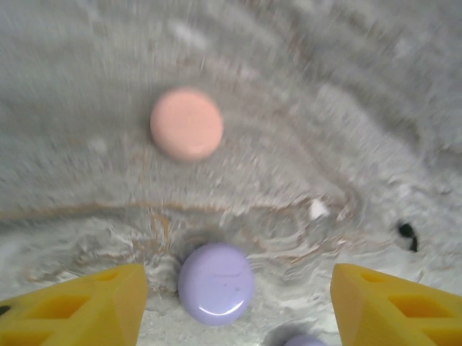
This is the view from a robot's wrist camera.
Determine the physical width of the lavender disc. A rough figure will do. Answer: approx. 2 inches
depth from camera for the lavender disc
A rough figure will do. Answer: approx. 7 inches
